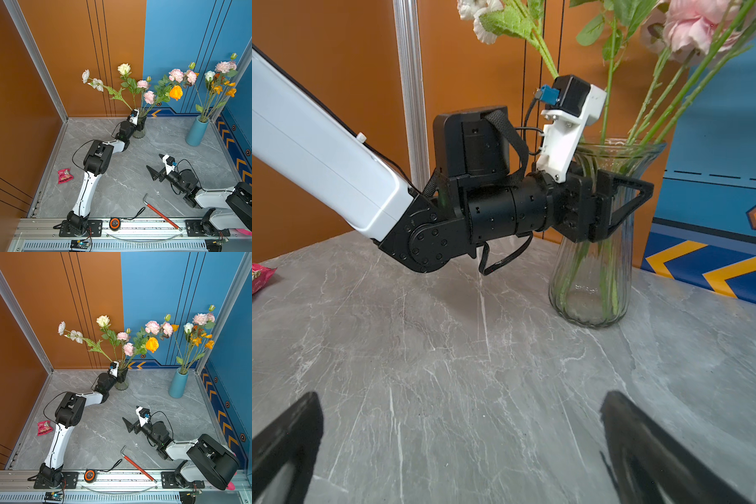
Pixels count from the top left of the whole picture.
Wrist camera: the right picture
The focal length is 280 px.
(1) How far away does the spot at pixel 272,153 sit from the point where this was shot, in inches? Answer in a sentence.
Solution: From where the picture was taken, the spot at pixel 272,153 is about 6.8 in away.
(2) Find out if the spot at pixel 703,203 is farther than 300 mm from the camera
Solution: Yep
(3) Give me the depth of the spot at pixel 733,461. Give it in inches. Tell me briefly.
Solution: The spot at pixel 733,461 sits 10.6 in from the camera.
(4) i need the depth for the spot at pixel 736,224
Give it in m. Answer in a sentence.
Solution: In camera coordinates, the spot at pixel 736,224 has a depth of 0.481 m.
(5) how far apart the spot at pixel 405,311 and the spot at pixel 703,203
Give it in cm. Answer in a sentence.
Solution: The actual distance between the spot at pixel 405,311 and the spot at pixel 703,203 is close to 48.5 cm.
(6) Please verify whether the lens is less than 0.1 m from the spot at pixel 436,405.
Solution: Nope
